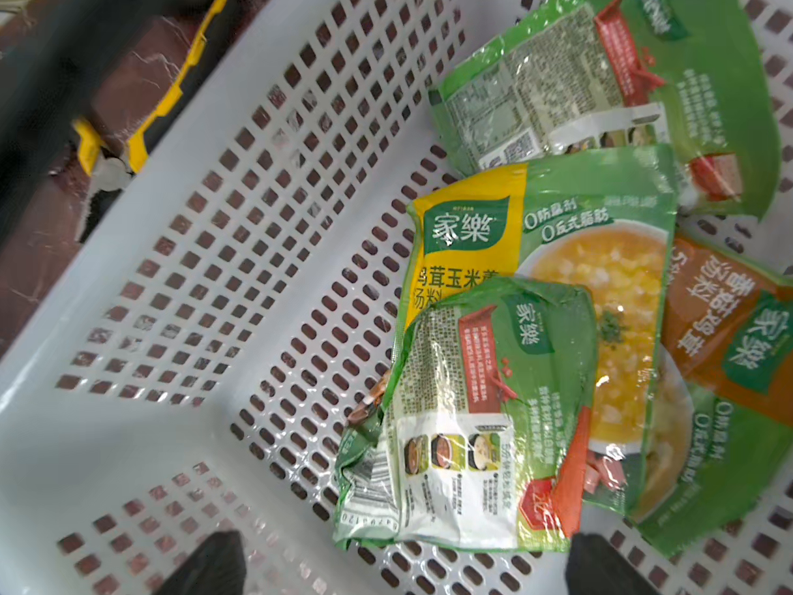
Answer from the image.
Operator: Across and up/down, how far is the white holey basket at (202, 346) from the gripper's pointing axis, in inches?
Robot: 4.0 in left, 1.1 in down
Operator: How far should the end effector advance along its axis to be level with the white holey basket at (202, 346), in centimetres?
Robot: 12.7 cm
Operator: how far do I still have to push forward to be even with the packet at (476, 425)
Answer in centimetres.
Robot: 10.5 cm
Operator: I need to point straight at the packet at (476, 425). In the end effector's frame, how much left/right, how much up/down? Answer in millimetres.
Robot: 34 mm right, 55 mm down
